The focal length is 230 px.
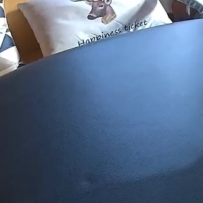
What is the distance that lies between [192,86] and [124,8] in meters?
0.569

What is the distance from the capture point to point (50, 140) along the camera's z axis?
29.9 cm

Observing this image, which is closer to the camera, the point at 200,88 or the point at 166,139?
the point at 166,139

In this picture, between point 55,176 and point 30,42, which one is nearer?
point 55,176

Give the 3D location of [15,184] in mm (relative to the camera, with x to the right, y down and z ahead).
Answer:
(-108, 98, 257)

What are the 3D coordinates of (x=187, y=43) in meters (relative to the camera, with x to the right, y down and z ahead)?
(0.165, -0.122, 0.426)

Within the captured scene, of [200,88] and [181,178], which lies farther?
[200,88]

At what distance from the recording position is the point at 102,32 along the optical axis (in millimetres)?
789

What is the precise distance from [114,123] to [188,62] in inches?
7.14

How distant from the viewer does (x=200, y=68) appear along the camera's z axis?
355 millimetres

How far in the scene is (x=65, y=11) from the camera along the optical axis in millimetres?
761

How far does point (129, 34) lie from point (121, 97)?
0.209 meters

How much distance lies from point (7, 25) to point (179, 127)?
78.6 cm

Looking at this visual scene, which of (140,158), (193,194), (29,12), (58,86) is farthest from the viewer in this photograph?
(29,12)

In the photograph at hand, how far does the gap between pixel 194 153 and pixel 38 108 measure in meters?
0.239

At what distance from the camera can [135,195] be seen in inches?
8.54

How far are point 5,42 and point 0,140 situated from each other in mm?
586

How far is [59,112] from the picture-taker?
1.107 feet

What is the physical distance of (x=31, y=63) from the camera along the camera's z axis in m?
0.473

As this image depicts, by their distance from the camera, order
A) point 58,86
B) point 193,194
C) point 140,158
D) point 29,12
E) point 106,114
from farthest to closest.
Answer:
point 29,12, point 58,86, point 106,114, point 140,158, point 193,194

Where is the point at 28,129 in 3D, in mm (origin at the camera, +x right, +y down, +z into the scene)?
(-108, 38, 324)

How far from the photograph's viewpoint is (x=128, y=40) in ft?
1.521

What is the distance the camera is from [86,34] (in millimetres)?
777
